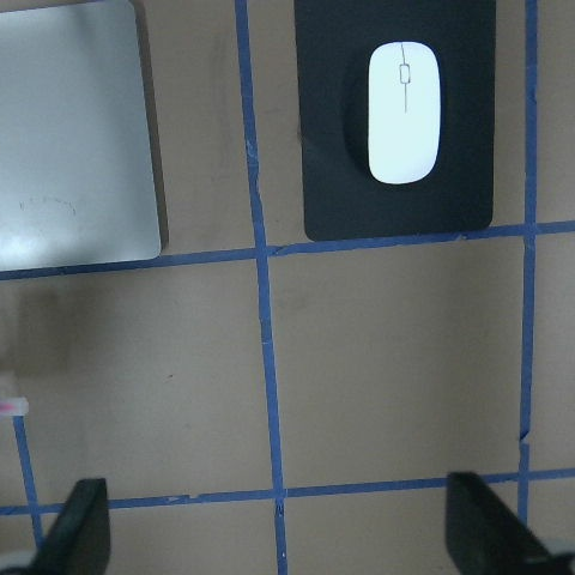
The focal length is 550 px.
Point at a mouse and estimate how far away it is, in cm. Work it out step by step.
Position in the image: (404, 72)
Edges: (404, 42), (404, 183)
Size in the image = 183 − 42 = 141 px
Actual size ≈ 11.4 cm
Distance from the camera = focal length × actual size ÷ size in the image = 550 × 11.4 ÷ 141 = 44.5 cm
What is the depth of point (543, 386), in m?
0.523
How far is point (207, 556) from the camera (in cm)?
56.5
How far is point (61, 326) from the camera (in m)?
0.518
